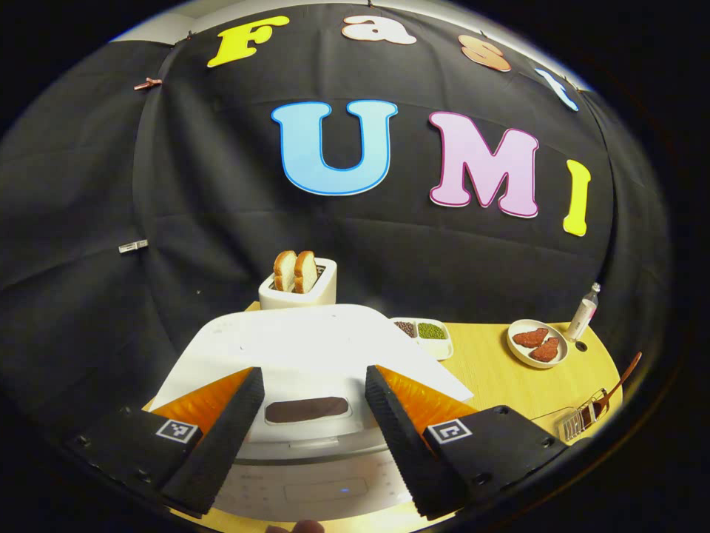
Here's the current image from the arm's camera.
Find out if point (421, 416) is farther than 4 centimeters from the camera
Options: No | Yes
Answer: Yes
Need depth of point (144, 334) from the camera.
Options: 54 centimeters | 108 centimeters
Answer: 54 centimeters
Depth estimate for point (363, 275), please.
Options: 65 centimeters | 45 centimeters | 31 centimeters | 95 centimeters
Answer: 65 centimeters
Which has the larger depth value, point (171, 408) or point (262, 108)?
Options: point (171, 408) | point (262, 108)
Answer: point (262, 108)
